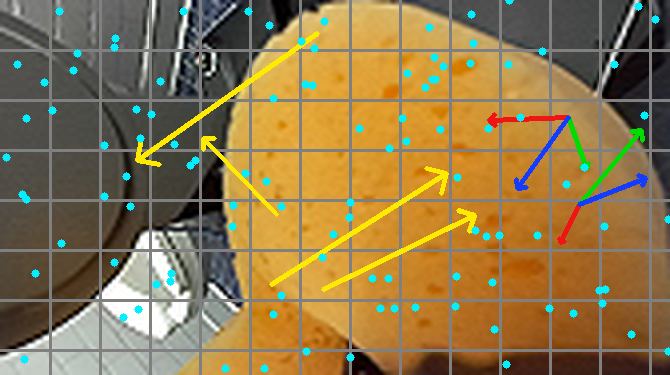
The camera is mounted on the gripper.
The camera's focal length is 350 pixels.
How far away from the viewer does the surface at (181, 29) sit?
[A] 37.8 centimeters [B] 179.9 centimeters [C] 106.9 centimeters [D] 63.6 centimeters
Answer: C
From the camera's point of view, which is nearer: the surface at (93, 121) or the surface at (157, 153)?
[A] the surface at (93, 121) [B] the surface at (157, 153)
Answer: A
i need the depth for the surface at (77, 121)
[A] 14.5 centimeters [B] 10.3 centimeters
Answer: A
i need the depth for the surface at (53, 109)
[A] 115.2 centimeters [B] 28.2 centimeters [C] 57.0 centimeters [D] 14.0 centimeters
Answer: D
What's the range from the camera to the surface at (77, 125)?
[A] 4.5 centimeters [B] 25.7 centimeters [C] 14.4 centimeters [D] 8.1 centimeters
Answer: C
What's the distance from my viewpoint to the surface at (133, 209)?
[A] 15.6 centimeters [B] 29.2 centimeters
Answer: A
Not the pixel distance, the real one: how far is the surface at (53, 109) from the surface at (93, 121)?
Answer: 1.4 centimeters
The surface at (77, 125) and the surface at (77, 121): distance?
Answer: 0.2 centimeters
